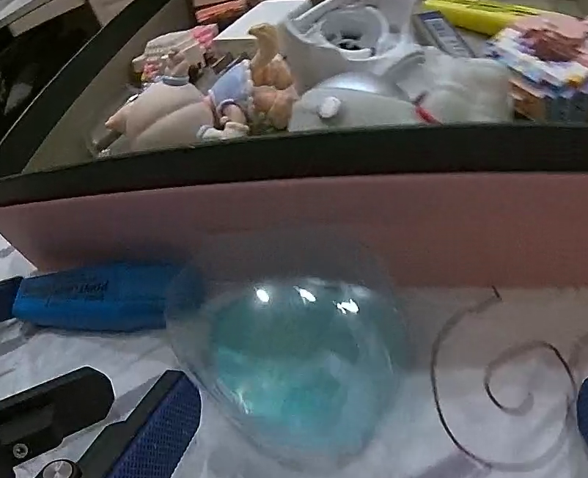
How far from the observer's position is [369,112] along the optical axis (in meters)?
0.118

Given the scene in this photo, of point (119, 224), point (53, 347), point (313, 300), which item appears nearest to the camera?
point (313, 300)

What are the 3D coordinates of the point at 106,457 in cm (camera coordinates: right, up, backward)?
(-3.9, -4.2, -7.7)

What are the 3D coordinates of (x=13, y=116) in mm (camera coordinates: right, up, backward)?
(-1129, 471, -1490)

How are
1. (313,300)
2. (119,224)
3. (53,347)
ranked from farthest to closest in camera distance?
(53,347)
(119,224)
(313,300)

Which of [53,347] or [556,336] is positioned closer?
[556,336]

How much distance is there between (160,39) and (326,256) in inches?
7.93

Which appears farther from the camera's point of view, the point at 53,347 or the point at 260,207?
the point at 53,347

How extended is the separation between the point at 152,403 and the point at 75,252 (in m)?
0.101

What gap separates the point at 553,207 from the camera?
9.2cm

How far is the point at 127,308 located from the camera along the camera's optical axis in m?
0.151

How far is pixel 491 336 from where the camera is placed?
114 millimetres

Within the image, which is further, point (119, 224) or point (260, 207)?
point (119, 224)

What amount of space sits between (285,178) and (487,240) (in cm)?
5.3

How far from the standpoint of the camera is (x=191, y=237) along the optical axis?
0.140 meters

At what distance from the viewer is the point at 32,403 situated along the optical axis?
11.2 centimetres

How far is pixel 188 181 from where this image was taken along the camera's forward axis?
4.75 inches

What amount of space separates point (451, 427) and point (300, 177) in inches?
2.90

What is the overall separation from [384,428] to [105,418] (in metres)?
0.095

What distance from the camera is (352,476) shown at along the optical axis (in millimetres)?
105

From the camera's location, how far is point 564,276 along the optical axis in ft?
0.361

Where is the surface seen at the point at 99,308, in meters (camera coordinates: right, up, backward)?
(-0.073, -0.024, -0.156)

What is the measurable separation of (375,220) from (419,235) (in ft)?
0.039
